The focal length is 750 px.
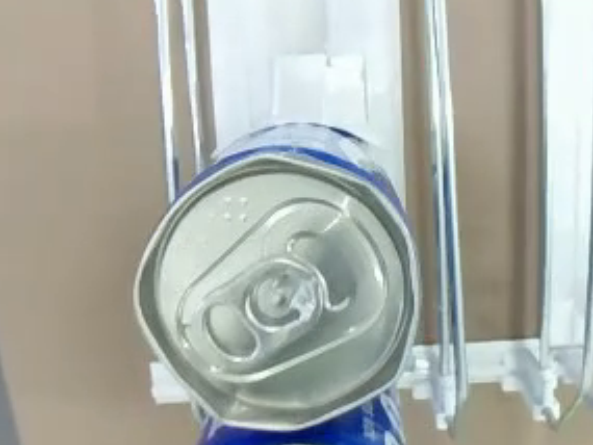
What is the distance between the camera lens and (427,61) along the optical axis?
25.9 centimetres

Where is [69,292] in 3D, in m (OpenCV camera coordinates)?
(-0.089, 0.025, 0.286)

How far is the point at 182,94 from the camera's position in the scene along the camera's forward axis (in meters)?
0.268

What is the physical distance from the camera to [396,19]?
0.255 meters

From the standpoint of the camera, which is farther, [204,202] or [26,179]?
[26,179]

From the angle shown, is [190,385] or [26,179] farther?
[26,179]

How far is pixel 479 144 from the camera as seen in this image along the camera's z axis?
264 millimetres

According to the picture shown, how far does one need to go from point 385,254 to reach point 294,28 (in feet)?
0.478

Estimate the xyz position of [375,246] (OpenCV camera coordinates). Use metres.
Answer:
(0.014, 0.004, 0.133)

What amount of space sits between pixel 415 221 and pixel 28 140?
0.487 ft

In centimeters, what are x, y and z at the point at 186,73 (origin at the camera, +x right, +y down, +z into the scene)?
(-4.0, -5.4, 26.6)

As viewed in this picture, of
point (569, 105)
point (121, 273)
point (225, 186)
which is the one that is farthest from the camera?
point (121, 273)

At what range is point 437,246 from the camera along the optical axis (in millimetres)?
270

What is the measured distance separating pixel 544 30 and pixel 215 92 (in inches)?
4.61

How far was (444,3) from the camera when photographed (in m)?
0.253

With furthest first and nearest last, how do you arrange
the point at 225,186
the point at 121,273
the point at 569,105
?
the point at 121,273 → the point at 569,105 → the point at 225,186

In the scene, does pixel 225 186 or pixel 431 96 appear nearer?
pixel 225 186

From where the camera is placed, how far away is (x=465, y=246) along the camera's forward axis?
271 millimetres

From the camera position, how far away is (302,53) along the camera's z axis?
0.849 ft

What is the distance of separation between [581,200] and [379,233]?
0.513 feet

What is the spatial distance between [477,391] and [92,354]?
155 millimetres

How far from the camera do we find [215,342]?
136 millimetres

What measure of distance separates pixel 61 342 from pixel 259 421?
177 mm
